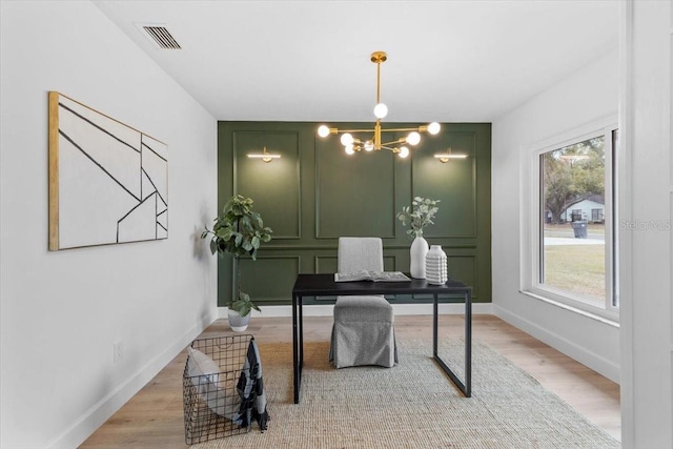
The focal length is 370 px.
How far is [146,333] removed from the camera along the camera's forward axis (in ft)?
9.21

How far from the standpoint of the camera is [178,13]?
7.46 ft

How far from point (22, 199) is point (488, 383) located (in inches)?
119

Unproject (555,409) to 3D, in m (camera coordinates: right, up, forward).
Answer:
(1.39, -1.17, 2.36)

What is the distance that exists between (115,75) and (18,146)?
3.21ft

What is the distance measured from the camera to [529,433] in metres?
2.11

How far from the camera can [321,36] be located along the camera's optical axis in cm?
257

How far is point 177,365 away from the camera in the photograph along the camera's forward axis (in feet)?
10.3

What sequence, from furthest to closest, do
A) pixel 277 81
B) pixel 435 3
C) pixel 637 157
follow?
pixel 277 81, pixel 435 3, pixel 637 157

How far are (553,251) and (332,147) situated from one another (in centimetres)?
277

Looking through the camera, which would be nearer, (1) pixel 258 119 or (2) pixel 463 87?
(2) pixel 463 87

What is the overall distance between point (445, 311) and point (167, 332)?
329cm

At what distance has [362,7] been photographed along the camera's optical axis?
2227 millimetres

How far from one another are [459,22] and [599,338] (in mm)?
2593

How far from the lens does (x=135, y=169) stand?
8.46ft

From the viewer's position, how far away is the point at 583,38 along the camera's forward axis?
2611 mm

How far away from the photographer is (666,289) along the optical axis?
3.32 ft

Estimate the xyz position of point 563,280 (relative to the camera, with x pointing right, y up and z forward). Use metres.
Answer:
(2.21, -0.54, 3.64)

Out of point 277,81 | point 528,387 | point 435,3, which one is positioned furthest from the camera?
point 277,81

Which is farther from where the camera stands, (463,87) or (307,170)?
(307,170)

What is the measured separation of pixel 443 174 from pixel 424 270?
234 centimetres

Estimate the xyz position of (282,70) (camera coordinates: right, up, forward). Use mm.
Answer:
(-456, 1293, 3145)

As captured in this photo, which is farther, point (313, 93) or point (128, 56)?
point (313, 93)
